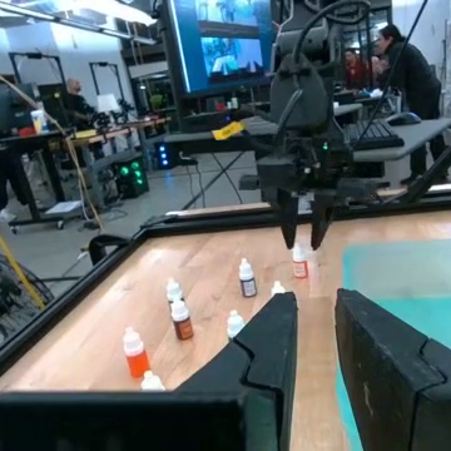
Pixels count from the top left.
Lateral shift needed to align the end effector with the orange bottle seen at 133,342 (centimeters)? A rough figure will do. Just the number. Count right as positive.

-15

What do the fingertips have to move, sideways, up/down and forward/back, to reach the white cap seen at 152,376 (centimeters)? A rough figure will do. Just the number. Use signs: + is right and up and forward.

(-13, -20, 21)

How far must the end effector move forward until its tips are level with the orange bottle seen at 133,342 (centimeters)? A rough figure will do. Just the number.

23

Gripper frame: the orange bottle seen at 133,342's up/down offset from the tool axis (centimeters)? A rough figure will do. Just the number. Positive means up.

-18

